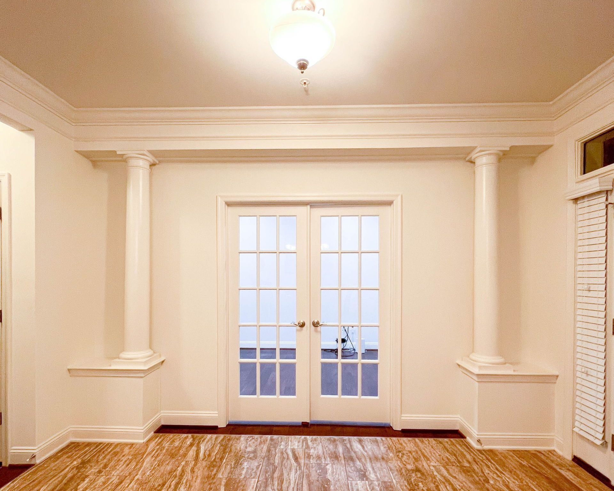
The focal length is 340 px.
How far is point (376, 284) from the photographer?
3189 millimetres

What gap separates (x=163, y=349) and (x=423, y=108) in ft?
10.1

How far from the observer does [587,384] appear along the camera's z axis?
245 cm

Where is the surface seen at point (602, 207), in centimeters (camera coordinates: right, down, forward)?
(202, -26, 235)

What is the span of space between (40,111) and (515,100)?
3.64m

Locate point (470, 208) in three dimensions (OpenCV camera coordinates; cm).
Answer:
(147, -33, 309)

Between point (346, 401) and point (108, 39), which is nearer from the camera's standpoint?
point (108, 39)

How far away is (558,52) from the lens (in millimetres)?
2082

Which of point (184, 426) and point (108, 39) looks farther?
point (184, 426)

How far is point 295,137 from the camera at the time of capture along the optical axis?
115 inches

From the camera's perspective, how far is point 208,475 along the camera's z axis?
7.85ft

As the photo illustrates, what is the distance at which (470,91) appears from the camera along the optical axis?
8.36 feet

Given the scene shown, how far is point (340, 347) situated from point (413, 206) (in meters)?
1.45

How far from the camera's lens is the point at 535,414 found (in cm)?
273

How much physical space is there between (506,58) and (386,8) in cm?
94

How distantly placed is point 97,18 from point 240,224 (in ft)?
5.92

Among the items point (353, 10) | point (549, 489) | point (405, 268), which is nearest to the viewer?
point (353, 10)

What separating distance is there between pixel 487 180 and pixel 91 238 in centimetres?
351

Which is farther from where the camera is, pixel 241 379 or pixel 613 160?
pixel 241 379

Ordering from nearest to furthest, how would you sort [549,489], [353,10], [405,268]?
[353,10]
[549,489]
[405,268]

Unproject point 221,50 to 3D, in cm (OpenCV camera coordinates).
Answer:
(-51, -118, 208)

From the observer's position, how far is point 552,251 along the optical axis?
2.87 metres

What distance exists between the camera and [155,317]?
10.4 feet
